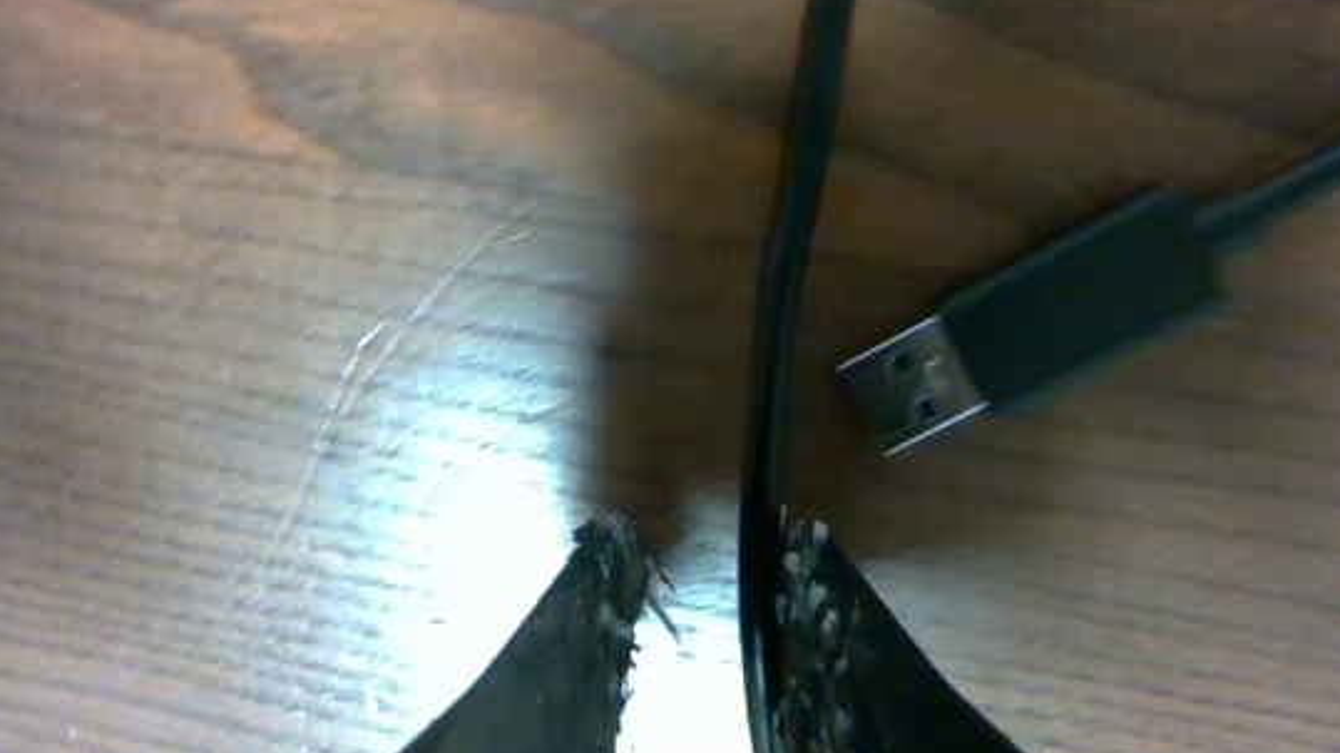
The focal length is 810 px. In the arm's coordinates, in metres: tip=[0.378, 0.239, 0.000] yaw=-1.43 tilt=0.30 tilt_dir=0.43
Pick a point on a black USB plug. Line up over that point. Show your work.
Black USB plug: pixel (1112, 282)
Where the gripper would land: (694, 566)
Offset right in the image ~ 0.048 m
Offset up in the image ~ 0.039 m
Image right, in the arm's axes = (cos(yaw), sin(yaw)) = (cos(-1.43), sin(-1.43)) = (0.140, -0.990)
Image up, in the arm's axes = (-sin(yaw), cos(yaw)) = (0.990, 0.140)
Move = offset right * image right + offset up * image up = 0.048 * (0.140, -0.990) + 0.039 * (0.990, 0.140) = (0.045, -0.042) m
Target = tip + move = (0.378, 0.239) + (0.045, -0.042) = (0.423, 0.197) m
Length of the move = sqrt(0.045**2 + (-0.042)**2) = 0.062 m
Already lined up (within 0.02 m)? 0.062 >= 0.02, so no
